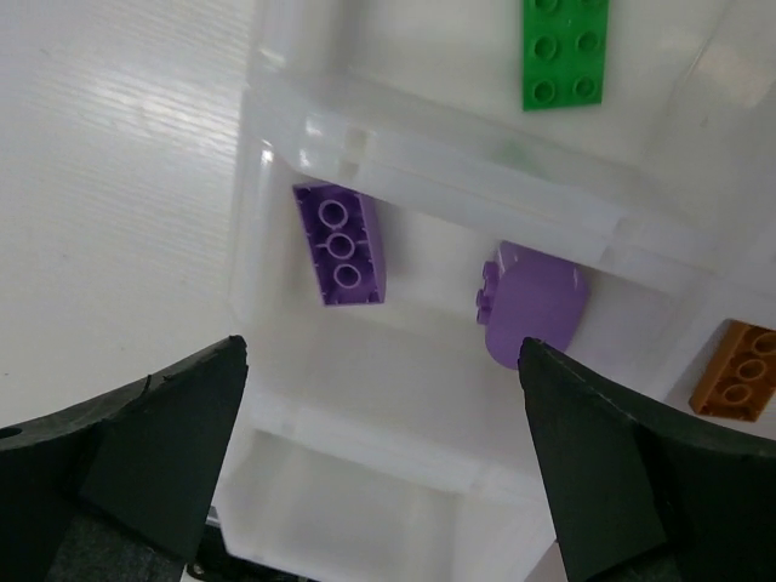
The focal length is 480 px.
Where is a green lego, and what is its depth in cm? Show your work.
Location: (564, 30)
Edges: (524, 55), (604, 55)
Apparent size = 604 - 524 = 80 px
Actual size ≈ 3.0 cm
Distance = focal length × actual size / apparent size = 480 × 3.0 / 80 = 18.0 cm
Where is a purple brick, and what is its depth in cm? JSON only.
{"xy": [337, 215], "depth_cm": 22.0}
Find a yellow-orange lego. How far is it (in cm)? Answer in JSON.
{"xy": [736, 387], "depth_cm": 24.0}
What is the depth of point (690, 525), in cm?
6.3
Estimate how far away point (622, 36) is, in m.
0.187
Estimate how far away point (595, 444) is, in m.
0.091
